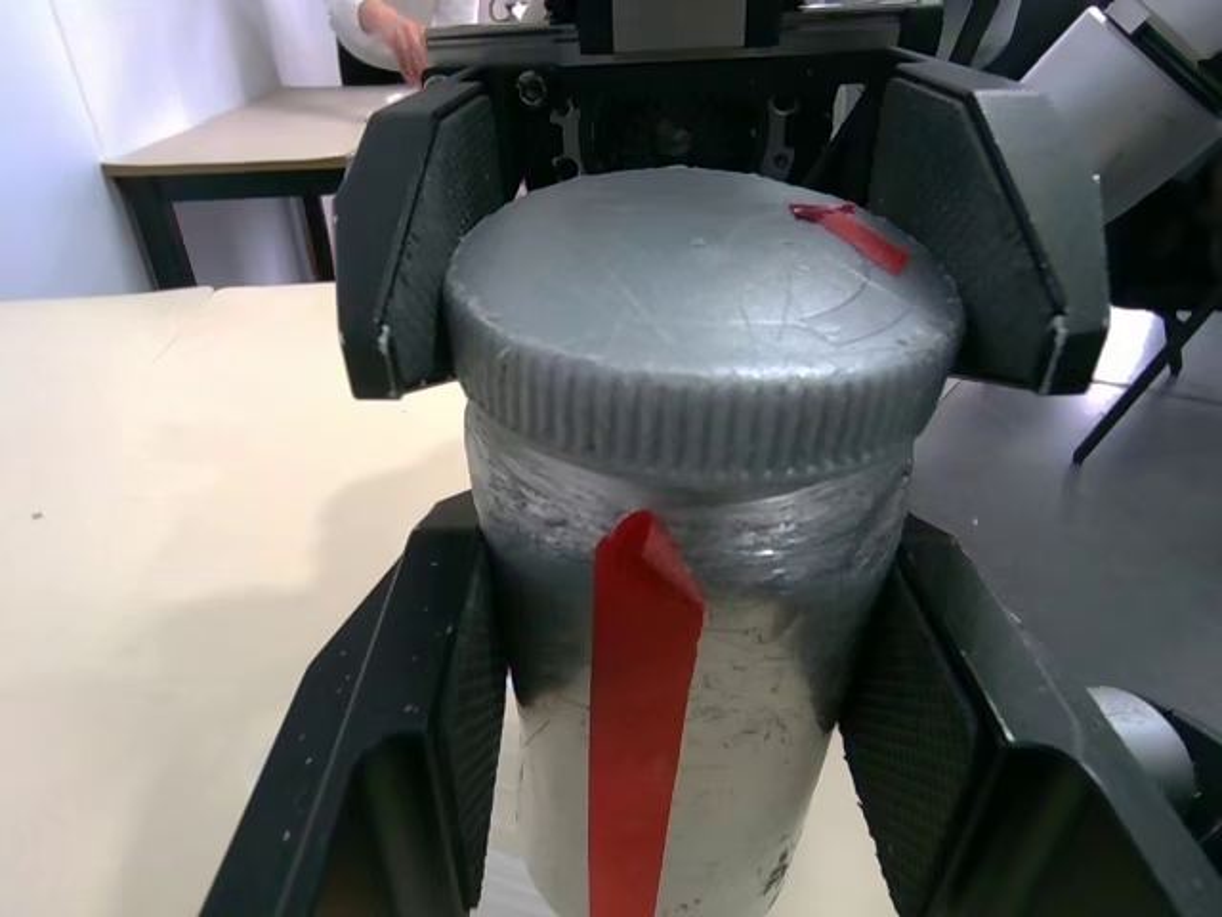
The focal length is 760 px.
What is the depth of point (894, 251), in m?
0.070
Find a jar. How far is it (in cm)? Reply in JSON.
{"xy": [736, 801], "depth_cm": 7.9}
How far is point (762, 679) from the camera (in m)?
0.069
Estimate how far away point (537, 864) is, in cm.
9.8
